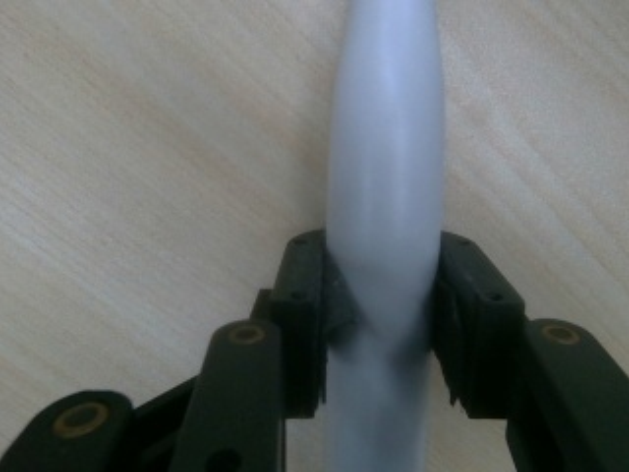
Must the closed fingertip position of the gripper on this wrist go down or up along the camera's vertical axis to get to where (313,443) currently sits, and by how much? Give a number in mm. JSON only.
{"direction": "down", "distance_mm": 50}

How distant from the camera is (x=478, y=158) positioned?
103 mm

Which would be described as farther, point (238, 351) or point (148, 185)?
point (148, 185)

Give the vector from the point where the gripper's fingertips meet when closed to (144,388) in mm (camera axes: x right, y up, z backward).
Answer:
(-63, -37, -13)

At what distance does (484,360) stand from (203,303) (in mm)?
74

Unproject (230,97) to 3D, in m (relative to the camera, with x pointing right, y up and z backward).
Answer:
(-0.020, 0.033, -0.103)

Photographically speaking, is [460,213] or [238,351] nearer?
[238,351]

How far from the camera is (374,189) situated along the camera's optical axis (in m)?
0.079

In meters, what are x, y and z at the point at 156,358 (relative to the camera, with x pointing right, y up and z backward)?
(-0.044, -0.034, -0.122)

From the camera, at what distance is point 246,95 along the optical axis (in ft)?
0.337

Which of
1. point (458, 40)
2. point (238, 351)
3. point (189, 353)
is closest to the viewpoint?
point (238, 351)

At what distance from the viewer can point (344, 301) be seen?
8.4 cm

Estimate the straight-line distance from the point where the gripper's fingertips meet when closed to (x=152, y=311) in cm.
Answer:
6.1

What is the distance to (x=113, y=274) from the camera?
0.116 m

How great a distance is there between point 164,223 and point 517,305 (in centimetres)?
8.5

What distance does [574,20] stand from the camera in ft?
0.307

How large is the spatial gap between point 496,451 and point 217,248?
3.93 inches

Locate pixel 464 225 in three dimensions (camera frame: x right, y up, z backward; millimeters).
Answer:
(39, 3, -107)

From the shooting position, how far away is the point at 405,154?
7.7 centimetres

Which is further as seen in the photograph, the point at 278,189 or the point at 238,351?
the point at 278,189

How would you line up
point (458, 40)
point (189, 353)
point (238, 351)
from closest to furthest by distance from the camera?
point (238, 351) → point (458, 40) → point (189, 353)

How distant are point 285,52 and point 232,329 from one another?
0.214ft

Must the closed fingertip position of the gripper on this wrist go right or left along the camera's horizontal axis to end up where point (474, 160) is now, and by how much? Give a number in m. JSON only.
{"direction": "right", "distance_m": 0.024}

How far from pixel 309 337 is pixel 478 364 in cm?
2.9

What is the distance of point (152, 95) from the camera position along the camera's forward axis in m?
0.104

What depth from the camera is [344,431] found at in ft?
0.296

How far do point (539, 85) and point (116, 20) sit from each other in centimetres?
10.0
